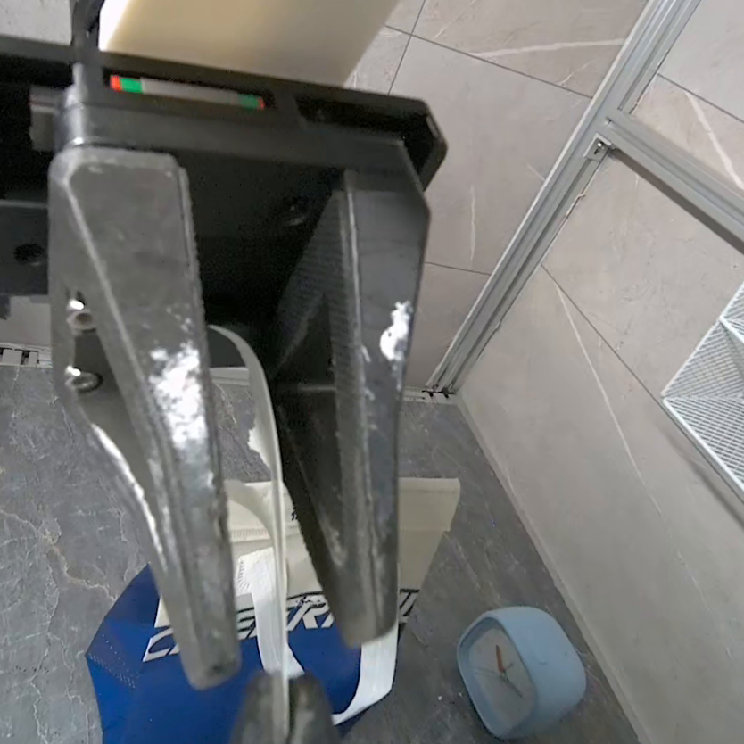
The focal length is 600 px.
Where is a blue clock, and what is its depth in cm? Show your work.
Location: (518, 662)
Edge pixels: (470, 693), (571, 643)
Apparent size = sqrt((571 - 470)^2 + (693 - 643)^2) = 113 px
True size: about 10.6 cm
Distance = focal length * true size / apparent size = 600 * 10.6 / 113 = 56.3 cm
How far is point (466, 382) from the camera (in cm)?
98.8
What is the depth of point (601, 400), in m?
0.739
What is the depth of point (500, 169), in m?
0.791
